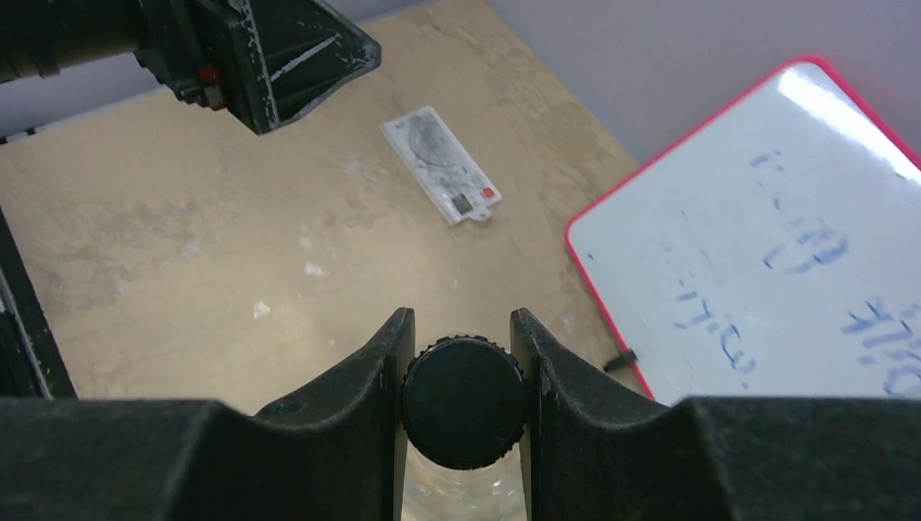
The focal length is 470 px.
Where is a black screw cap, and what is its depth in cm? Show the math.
Position in the image: (462, 396)
Edge pixels: (459, 336), (467, 467)
Span in the image = sqrt((467 - 459)^2 + (467 - 336)^2) = 131 px
Physical span ≈ 2.8 cm
Distance from the camera = focal length * physical span / span in the image = 470 * 2.8 / 131 = 10.0 cm
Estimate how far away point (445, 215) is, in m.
0.582
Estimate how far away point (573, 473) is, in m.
0.066
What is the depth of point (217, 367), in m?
0.475
